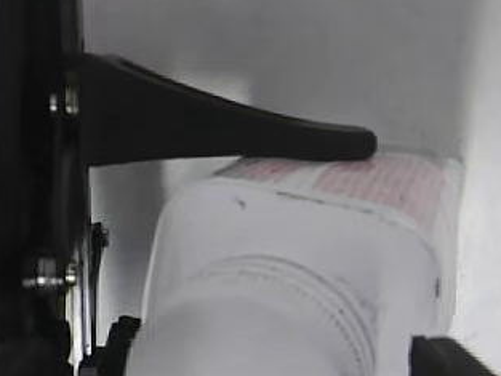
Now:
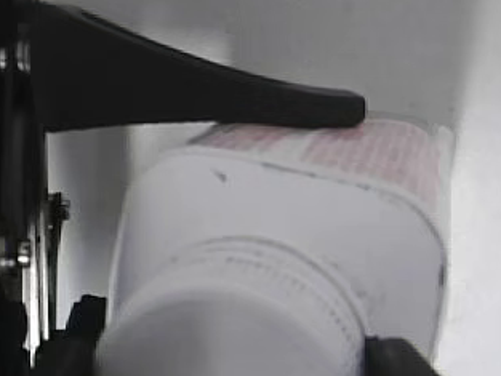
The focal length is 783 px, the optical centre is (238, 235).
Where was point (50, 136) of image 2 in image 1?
[92, 170]
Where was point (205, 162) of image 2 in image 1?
[227, 191]
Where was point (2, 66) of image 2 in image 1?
[52, 109]
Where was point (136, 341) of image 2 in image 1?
[160, 344]
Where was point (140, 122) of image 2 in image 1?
[171, 157]
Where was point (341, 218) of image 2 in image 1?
[346, 236]
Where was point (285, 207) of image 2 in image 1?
[297, 227]
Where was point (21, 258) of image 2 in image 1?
[69, 277]
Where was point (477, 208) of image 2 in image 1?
[487, 231]
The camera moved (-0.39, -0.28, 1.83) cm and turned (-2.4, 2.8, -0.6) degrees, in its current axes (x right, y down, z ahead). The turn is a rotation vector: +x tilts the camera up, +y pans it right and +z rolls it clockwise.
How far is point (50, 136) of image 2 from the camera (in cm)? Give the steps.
Match in image 1: (92, 170)
Lens distortion: small
With the camera's turn undone = (92, 170) rotated by (2.4, -2.8, 0.6) degrees = (52, 134)
Disparity in x = 52 − 50 = 2 px, too small to triangulate
Depth ≈ 23.5 cm
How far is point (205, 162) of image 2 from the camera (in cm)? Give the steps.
Match in image 1: (227, 191)
Lens distortion: small
With the camera's turn undone = (227, 191) rotated by (2.4, -2.8, 0.6) degrees = (189, 158)
Disparity in x = 189 − 205 = -16 px
Pixels from centre = 189 − 238 = -49 px
Depth = (focal length × move right − pixels from centre × move ahead) ÷ disparity = (783 × (-0.39) − (-49) × 1.83) ÷ (-16) = (-305.37 − (-89.67)) ÷ (-16) = -215.7 ÷ (-16) = 13.5 cm
